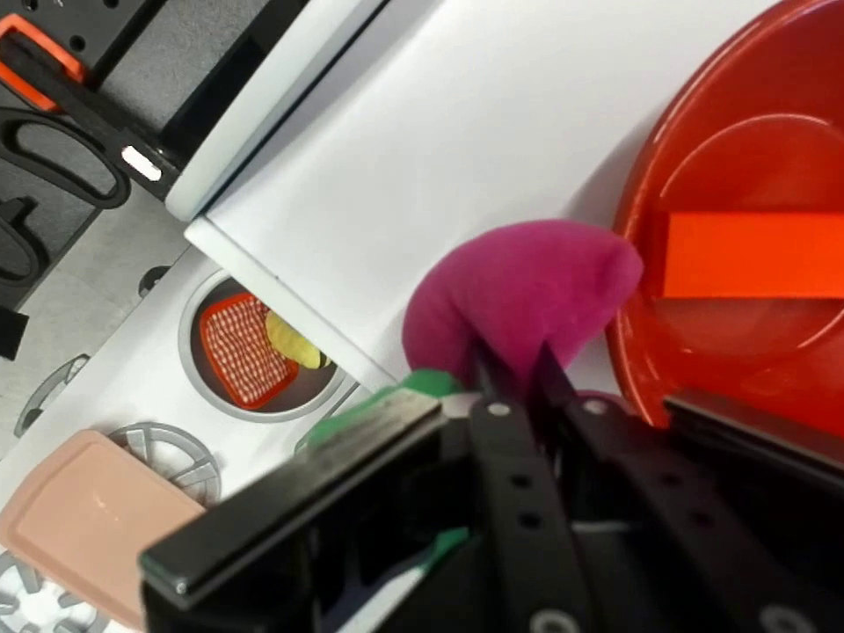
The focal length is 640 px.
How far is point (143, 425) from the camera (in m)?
0.627
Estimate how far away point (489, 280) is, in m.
0.162
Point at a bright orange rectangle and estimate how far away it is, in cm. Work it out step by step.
Position in the image: (794, 255)
Edge pixels: (795, 298), (796, 213)
Span in pixels = √((796 - 795)² + (298 - 213)²) = 85 px
Actual span ≈ 2.6 cm
Depth = focal length × actual span / span in pixels = 640 × 2.6 / 85 = 19.6 cm
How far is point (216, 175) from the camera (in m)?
0.189
